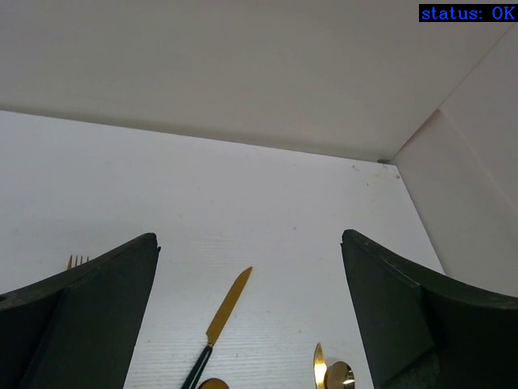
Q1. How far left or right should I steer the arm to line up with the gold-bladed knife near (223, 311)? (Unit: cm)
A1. left: 4.0

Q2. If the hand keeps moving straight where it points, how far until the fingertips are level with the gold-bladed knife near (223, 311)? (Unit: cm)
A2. 6.2

